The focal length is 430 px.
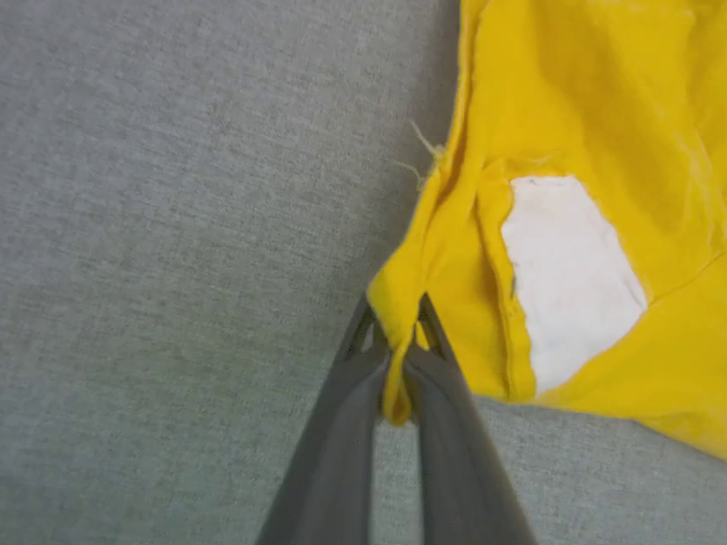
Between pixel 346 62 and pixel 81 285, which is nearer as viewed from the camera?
pixel 81 285

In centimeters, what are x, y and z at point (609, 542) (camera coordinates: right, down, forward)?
(9.1, 10.0, 15.1)

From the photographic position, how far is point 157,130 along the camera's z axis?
0.125 metres

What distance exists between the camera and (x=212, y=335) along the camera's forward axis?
0.400 feet

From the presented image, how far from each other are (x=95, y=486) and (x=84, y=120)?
0.100 meters

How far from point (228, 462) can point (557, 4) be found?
7.60 inches

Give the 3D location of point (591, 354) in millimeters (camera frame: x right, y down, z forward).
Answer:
(75, 27, 136)

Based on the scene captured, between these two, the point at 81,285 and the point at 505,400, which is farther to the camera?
the point at 505,400

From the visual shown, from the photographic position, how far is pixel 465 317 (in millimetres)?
133

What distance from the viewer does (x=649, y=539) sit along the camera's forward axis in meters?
0.155

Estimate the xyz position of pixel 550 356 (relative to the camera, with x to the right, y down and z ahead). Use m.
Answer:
(0.059, 0.026, 0.131)

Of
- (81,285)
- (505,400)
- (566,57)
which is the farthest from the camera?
(566,57)

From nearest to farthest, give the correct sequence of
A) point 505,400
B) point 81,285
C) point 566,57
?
point 81,285
point 505,400
point 566,57

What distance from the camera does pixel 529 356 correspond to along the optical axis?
5.12 inches

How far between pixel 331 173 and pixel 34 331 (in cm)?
9.3

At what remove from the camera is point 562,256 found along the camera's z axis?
0.141 meters

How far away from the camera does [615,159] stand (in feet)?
0.528

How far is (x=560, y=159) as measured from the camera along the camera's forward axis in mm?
157

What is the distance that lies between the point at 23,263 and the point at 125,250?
25 millimetres

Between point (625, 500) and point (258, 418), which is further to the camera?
point (625, 500)

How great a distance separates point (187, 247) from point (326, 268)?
0.041 metres

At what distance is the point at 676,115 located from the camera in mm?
176

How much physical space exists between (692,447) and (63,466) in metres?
0.219
